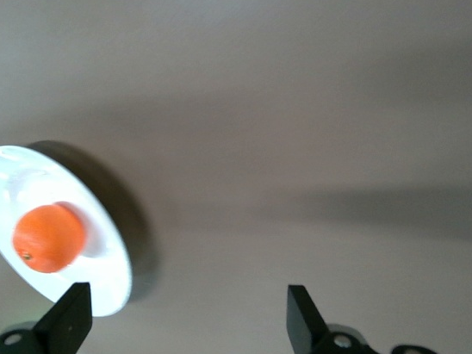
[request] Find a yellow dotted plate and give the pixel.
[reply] I can't tell, because I don't see any yellow dotted plate.
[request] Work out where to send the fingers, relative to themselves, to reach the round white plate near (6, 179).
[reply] Left by 22.2cm / up by 2.6cm / forward by 21.7cm.
